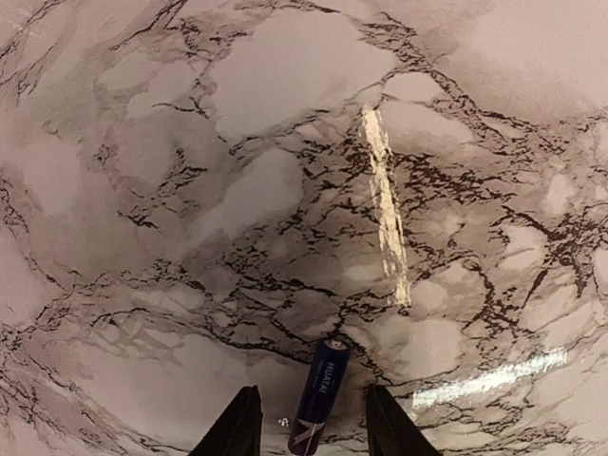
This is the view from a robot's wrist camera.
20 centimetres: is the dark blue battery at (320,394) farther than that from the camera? No.
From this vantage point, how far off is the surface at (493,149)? 8.7 centimetres.
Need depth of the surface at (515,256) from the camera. 8.9 centimetres.
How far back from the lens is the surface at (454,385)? 9.3 centimetres.
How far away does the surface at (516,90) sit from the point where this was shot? 8.5 centimetres.
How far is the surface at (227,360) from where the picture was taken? 9.8 centimetres.
